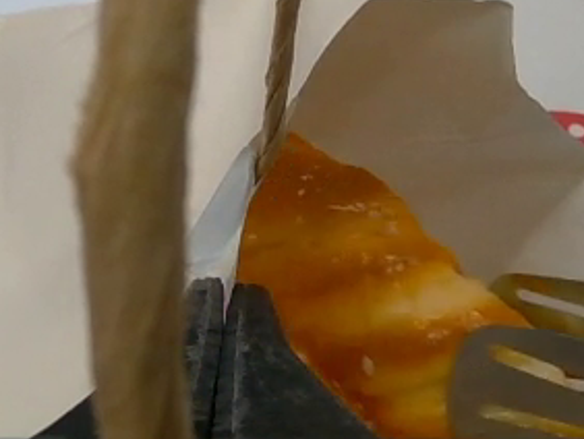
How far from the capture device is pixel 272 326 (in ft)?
0.39

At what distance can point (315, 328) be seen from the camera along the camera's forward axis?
193 millimetres

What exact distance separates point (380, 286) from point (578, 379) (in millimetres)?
49

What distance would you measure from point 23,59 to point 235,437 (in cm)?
37.0

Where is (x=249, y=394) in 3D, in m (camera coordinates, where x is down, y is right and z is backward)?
(0.020, -0.005, -0.092)

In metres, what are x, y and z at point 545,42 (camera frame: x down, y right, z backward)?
(-0.090, 0.129, -0.416)

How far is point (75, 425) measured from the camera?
82 mm

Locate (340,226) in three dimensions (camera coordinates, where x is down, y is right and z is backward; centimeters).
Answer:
(0.2, 1.2, -20.4)

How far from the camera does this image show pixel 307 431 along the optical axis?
0.265 ft

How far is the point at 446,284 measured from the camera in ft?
0.64

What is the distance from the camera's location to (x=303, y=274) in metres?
0.20

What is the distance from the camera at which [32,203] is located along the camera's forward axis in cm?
37.6

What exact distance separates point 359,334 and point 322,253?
0.073 ft

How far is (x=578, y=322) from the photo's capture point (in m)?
0.19

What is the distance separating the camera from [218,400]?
92mm

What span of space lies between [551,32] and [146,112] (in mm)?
392
